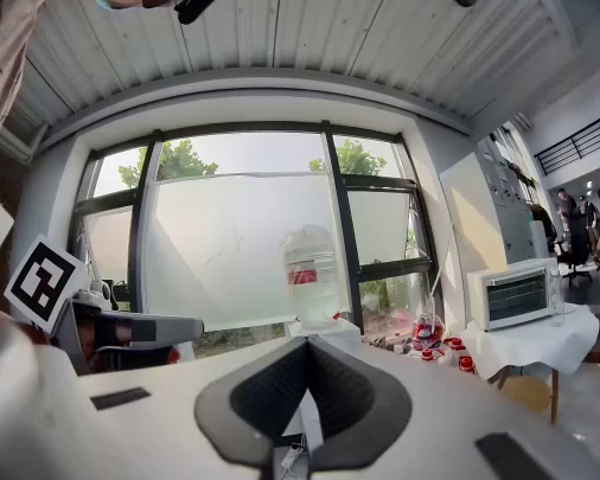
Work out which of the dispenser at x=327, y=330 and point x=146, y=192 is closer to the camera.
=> dispenser at x=327, y=330
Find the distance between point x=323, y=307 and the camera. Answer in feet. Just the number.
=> 2.4
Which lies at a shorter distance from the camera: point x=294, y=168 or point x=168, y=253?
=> point x=168, y=253
